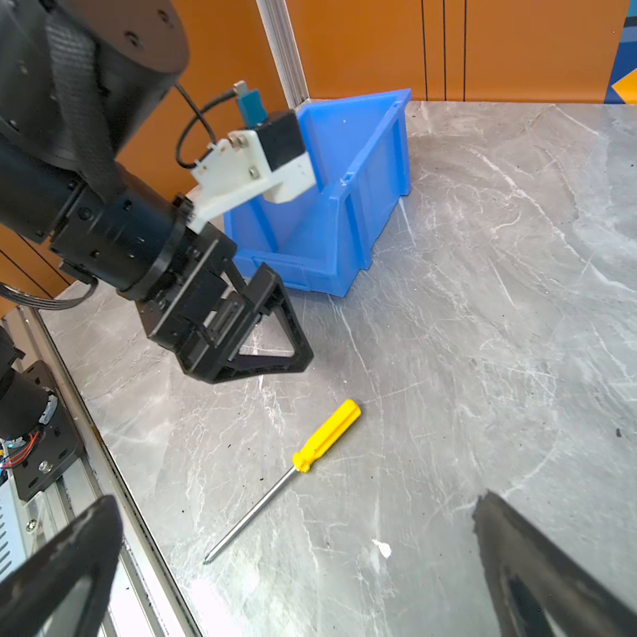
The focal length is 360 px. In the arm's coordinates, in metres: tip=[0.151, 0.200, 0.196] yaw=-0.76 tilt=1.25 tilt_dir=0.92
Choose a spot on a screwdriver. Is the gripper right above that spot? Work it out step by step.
Screwdriver: pixel (328, 432)
Going straight down, the gripper lands at: (392, 604)
Gap right in the image: about -0.031 m
Gap up in the image: about 0.108 m
Image right, in the arm's axes = (cos(yaw), sin(yaw)) = (cos(-0.76), sin(-0.76)) = (0.725, -0.689)
Image up, in the arm's axes = (-sin(yaw), cos(yaw)) = (0.689, 0.725)
Move = gap right * image right + gap up * image up = -0.031 * (0.725, -0.689) + 0.108 * (0.689, 0.725) = (0.052, 0.100) m
Goal = tip + move = (0.151, 0.200) + (0.052, 0.100) = (0.203, 0.300) m
Length of the move = sqrt(0.052^2 + 0.100^2) = 0.113 m
Lined up (within 0.02 m)? 0.113 >= 0.02, so no
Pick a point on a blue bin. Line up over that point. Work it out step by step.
Blue bin: pixel (315, 235)
Going straight down, the gripper lands at: (392, 604)
Gap right in the image: about -0.033 m
Gap up in the image: about 0.386 m
Image right, in the arm's axes = (cos(yaw), sin(yaw)) = (cos(-0.76), sin(-0.76)) = (0.725, -0.689)
Image up, in the arm's axes = (-sin(yaw), cos(yaw)) = (0.689, 0.725)
Move = gap right * image right + gap up * image up = -0.033 * (0.725, -0.689) + 0.386 * (0.689, 0.725) = (0.242, 0.303) m
Goal = tip + move = (0.151, 0.200) + (0.242, 0.303) = (0.393, 0.503) m
Length of the move = sqrt(0.242^2 + 0.303^2) = 0.388 m
Already lined up (within 0.02 m)? 0.388 >= 0.02, so no
